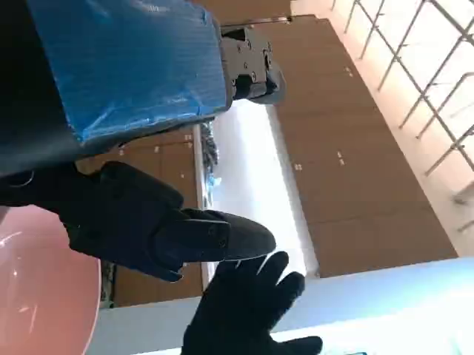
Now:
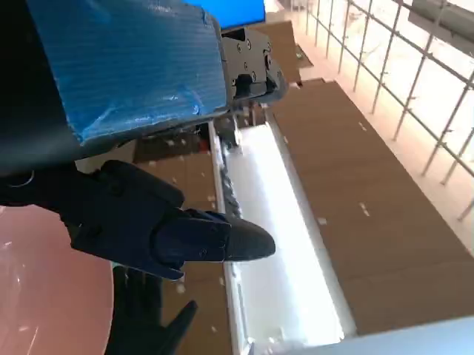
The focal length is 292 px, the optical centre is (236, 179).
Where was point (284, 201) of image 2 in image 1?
[262, 145]
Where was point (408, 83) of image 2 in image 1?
[402, 29]
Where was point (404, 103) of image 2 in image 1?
[395, 51]
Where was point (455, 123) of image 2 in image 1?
[442, 76]
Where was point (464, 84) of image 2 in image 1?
[459, 34]
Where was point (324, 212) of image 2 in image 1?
[301, 158]
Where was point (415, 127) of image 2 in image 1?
[401, 78]
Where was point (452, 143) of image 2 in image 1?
[434, 97]
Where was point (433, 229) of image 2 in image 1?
[402, 181]
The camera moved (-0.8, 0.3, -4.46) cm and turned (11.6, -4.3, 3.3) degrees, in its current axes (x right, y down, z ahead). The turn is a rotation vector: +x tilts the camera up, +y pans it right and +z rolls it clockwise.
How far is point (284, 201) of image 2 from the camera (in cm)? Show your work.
In image 1: (262, 145)
Lens distortion: small
Corrected for the turn = (262, 145) rotated by (-11.6, 4.3, -3.3) degrees = (284, 202)
Shift in y = 202 - 201 = 1 px, too small to triangulate
Depth ≈ 262.3 cm
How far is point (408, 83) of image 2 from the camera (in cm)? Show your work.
In image 1: (402, 29)
Lens distortion: small
Corrected for the turn = (402, 29) rotated by (-11.6, 4.3, -3.3) degrees = (410, 84)
Shift in x = 410 - 408 = 2 px, too small to triangulate
Depth ≈ 327.6 cm
